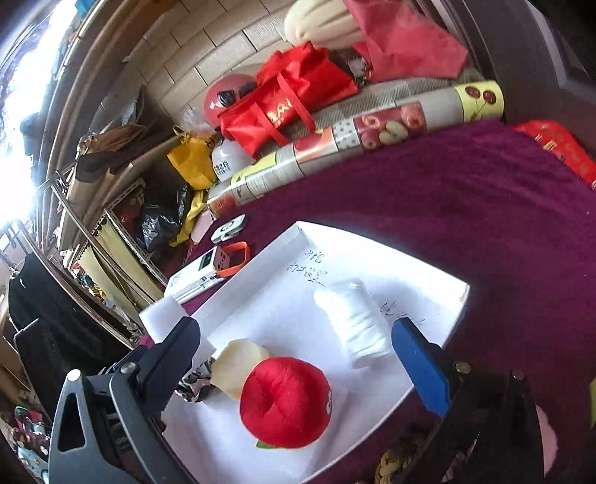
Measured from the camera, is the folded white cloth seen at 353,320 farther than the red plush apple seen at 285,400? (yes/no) Yes
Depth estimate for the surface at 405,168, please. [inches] 14
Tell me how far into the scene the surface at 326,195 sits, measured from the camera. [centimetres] 42
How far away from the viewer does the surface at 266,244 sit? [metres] 0.40
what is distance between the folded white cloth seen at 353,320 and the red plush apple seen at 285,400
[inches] 3
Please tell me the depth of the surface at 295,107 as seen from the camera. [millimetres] 491
